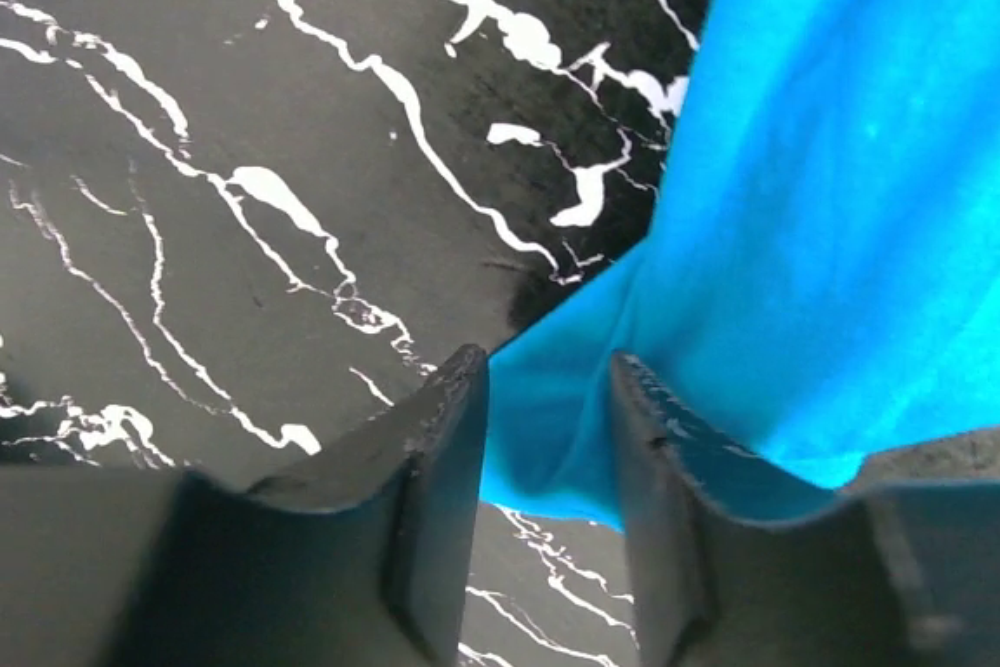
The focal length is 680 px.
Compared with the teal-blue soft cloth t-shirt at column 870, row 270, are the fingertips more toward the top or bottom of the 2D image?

Bottom.

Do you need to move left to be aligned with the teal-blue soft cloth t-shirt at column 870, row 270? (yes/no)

No.

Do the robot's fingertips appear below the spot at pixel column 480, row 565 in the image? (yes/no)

No.

